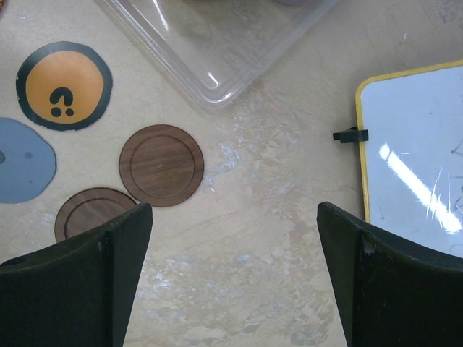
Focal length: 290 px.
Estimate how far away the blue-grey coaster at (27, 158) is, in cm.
29.0
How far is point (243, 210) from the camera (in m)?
0.343
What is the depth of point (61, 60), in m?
0.278
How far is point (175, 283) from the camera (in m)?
0.334
